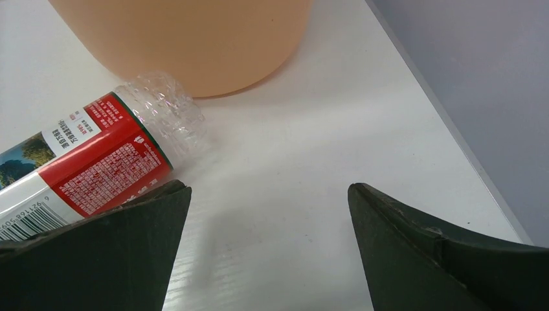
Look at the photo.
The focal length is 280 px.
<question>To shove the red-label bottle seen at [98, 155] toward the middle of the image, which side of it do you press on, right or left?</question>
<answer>Left.</answer>
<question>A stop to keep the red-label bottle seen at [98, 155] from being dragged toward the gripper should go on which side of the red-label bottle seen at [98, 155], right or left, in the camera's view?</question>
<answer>Right.</answer>
